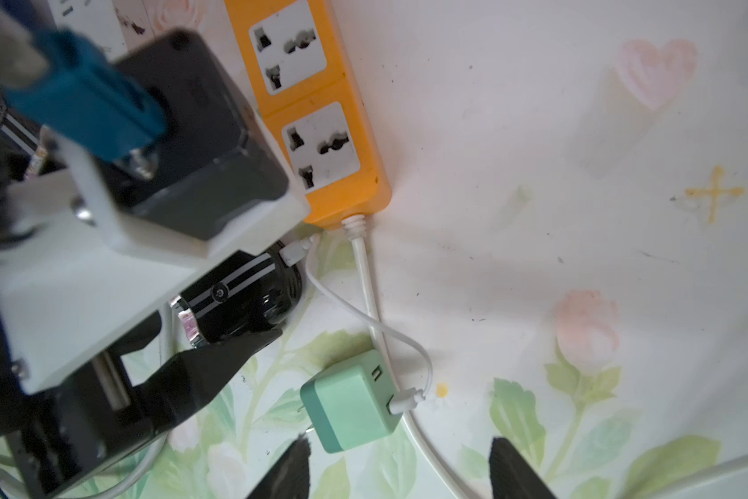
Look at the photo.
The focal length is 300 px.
Straight-line distance, the orange power strip located at (287, 34) to the green charger adapter located at (346, 397): 17.5 cm.
The true width of the green charger adapter is 4.9 cm.
